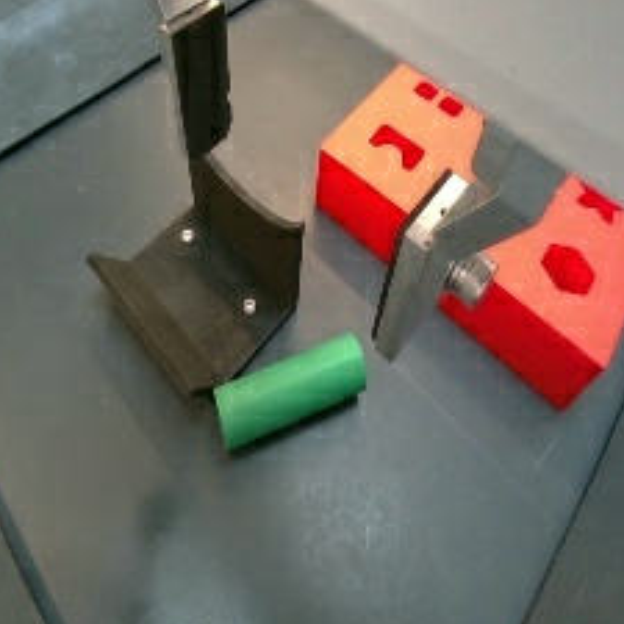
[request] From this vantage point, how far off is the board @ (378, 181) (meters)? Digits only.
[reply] 0.336
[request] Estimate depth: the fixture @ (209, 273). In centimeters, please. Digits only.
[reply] 34.9
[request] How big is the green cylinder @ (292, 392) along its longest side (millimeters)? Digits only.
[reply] 101
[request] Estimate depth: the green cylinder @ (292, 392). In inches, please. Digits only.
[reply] 11.0
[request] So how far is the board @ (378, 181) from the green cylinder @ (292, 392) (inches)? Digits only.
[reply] 5.7
